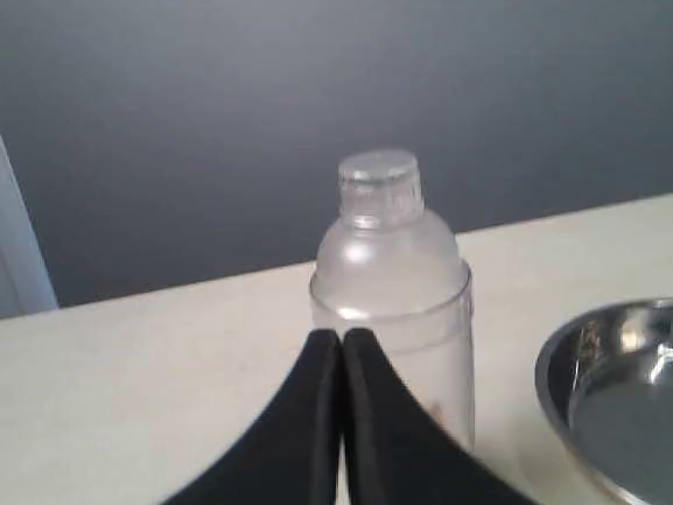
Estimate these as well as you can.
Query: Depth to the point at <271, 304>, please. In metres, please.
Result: 0.638 metres
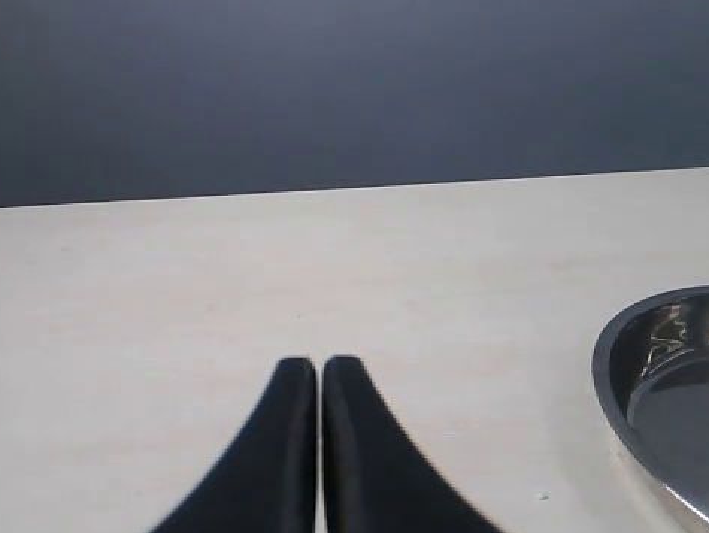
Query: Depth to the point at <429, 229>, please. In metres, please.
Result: 0.644 metres
